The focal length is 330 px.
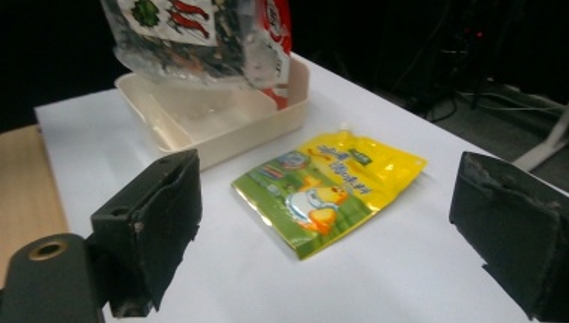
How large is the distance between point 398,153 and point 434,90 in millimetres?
1473

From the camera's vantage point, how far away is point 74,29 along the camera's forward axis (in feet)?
3.543

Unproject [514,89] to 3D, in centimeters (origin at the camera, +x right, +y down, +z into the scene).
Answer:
(137.9, -43.3, 189.6)

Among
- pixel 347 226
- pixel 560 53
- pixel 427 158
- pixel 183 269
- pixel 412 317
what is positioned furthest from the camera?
pixel 560 53

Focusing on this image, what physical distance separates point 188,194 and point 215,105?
0.462 meters

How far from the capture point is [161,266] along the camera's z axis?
71 mm

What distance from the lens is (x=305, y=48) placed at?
172.5cm

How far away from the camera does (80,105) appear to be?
54.5 cm

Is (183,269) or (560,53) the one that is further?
(560,53)

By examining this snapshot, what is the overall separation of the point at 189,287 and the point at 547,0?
210.6cm

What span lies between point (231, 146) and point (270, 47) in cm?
15.8

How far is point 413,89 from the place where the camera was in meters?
1.621

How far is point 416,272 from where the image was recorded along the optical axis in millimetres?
308

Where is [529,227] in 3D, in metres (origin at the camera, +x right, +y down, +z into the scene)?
(0.051, 0.014, 0.066)

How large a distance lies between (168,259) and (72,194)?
387 mm

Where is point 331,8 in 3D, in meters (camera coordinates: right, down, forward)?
(0.223, -0.732, 1.532)

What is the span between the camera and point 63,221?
0.381 m

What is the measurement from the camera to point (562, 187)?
1310 millimetres

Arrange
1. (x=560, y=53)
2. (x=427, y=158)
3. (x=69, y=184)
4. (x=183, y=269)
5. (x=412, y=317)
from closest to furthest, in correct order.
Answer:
1. (x=412, y=317)
2. (x=183, y=269)
3. (x=69, y=184)
4. (x=427, y=158)
5. (x=560, y=53)

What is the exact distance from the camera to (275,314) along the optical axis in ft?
0.916

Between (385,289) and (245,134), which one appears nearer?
(385,289)

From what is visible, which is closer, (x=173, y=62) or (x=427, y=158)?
(x=173, y=62)

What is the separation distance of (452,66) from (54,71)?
6.079 feet
